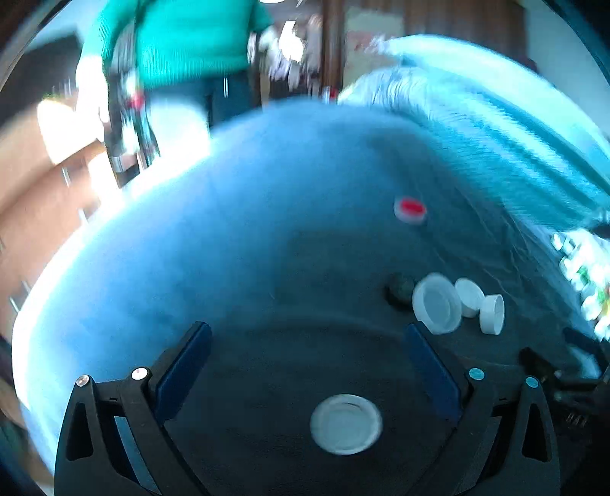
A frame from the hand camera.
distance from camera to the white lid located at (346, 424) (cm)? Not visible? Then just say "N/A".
About 9.9 centimeters from the camera.
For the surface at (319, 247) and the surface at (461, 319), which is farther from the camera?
The surface at (319, 247) is the farther one.
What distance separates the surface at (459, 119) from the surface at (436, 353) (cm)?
80.7 centimeters
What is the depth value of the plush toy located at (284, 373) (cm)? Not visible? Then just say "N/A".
N/A
